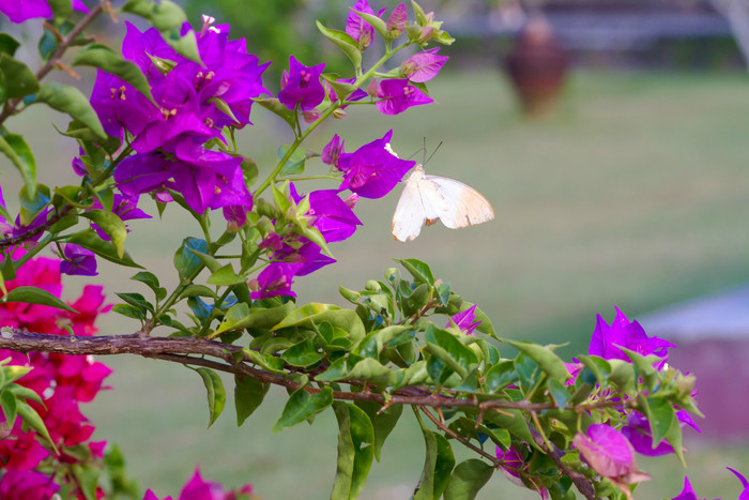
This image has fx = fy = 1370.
Q1. Compute the depth of the purple bougainvillea flower seen at (372, 168) in camera coordinates. Tell me briefly.
A1. About 30.7 inches from the camera.

Q2. Compute the depth of the flower cluster seen at (181, 117) in camera coordinates. Tell me briefly.
A2. About 27.2 inches from the camera.

Q3. Compute the depth of the green leaf seen at (322, 316) in camera coordinates. Tell me briefly.
A3. About 30.1 inches from the camera.

Q4. Compute the depth of the magenta flower seen at (626, 339) in camera coordinates. Tell me briefly.
A4. About 30.8 inches from the camera.

